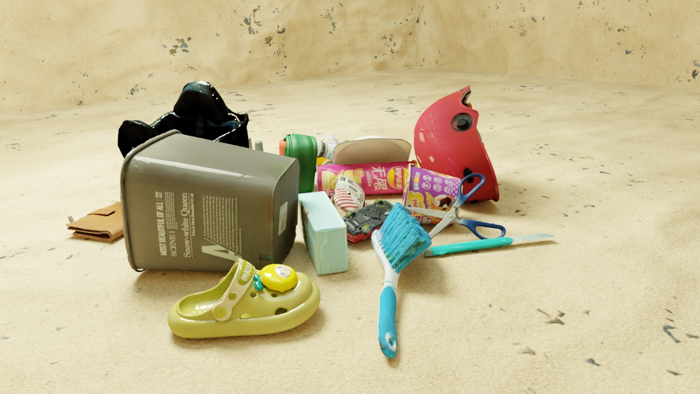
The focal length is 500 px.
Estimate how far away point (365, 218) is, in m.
0.841
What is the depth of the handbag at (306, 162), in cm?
108.8
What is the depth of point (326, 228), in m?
0.786
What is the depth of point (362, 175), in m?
1.023
